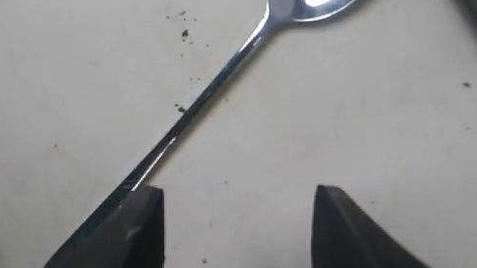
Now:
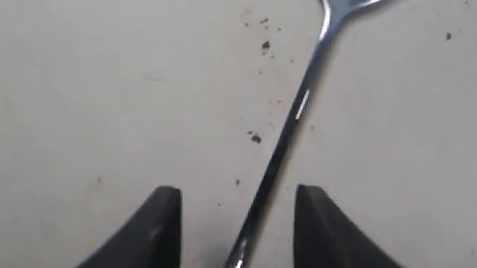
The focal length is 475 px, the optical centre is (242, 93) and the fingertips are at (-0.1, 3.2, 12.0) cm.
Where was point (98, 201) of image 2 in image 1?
[56, 163]
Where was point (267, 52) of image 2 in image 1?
[187, 39]
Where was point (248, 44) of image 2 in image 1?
[168, 32]
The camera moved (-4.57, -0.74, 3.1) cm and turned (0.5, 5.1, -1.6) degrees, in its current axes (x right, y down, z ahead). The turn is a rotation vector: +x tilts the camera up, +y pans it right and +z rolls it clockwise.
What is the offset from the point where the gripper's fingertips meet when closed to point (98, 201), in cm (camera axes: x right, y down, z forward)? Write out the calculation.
Same point in image 1: (56, 163)
Lens distortion: small
Corrected for the turn = (56, 163) rotated by (-0.5, -5.1, 1.6) degrees = (3, 164)
Parallax in x = 3 − 98 = -95 px
Pixels from centre = 3 − 242 = -239 px
Depth = (focal length × move right − pixels from centre × move ahead) ÷ parallax = (475 × (-4.57) − (-239) × 3.1) ÷ (-95) = (-2170.75 − (-740.9)) ÷ (-95) = -1429.85 ÷ (-95) = 15.1 cm
Right of the camera = (x − centre x) × depth ÷ focal length = (98 − 242) × 15.1 ÷ 475 = -4.6 cm
Down from the camera = (y − centre y) × depth ÷ focal length = (201 − 93) × 15.1 ÷ 475 = 3.4 cm
From the fingertips = (right, down, depth) − fingertips = (-4.6, 3.4, 15.1) − (-0.1, 3.2, 12.0) = (-4.5, 0.2, 3.1) cm
Would the fingertips close on that exact spot? no
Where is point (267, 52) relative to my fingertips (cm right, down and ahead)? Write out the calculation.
Same point in image 1: (187, 39)
Lens distortion: small
Corrected for the turn = (187, 39) rotated by (-0.5, -5.1, 1.6) degrees = (145, 40)
Parallax in x = 145 − 267 = -122 px
Pixels from centre = 145 − 242 = -97 px
Depth = (focal length × move right − pixels from centre × move ahead) ÷ parallax = (475 × (-4.57) − (-97) × 3.1) ÷ (-122) = (-2170.75 − (-300.7)) ÷ (-122) = -1870.05 ÷ (-122) = 15.3 cm
Right of the camera = (x − centre x) × depth ÷ focal length = (267 − 242) × 15.3 ÷ 475 = 0.8 cm
Down from the camera = (y − centre y) × depth ÷ focal length = (52 − 93) × 15.3 ÷ 475 = -1.3 cm
From the fingertips = (right, down, depth) − fingertips = (0.8, -1.3, 15.3) − (-0.1, 3.2, 12.0) = (0.9, -4.5, 3.3) cm
Would the fingertips close on that exact spot? no
